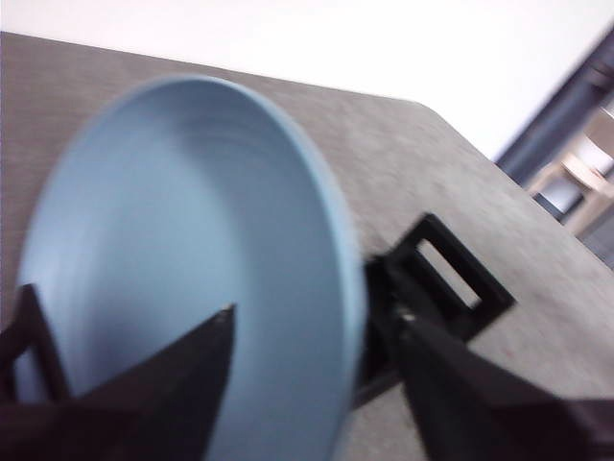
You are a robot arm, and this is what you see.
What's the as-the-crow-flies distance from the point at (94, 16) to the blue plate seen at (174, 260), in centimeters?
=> I get 42.3 cm.
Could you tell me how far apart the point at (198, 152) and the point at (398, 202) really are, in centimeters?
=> The distance is about 44.3 cm.
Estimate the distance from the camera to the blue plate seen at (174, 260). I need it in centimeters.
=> Maybe 21.3 cm.
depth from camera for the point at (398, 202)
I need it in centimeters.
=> 61.2 cm or so.
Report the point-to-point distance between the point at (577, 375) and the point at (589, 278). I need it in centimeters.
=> Looks like 28.3 cm.
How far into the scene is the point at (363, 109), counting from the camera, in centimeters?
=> Roughly 81.2 cm.
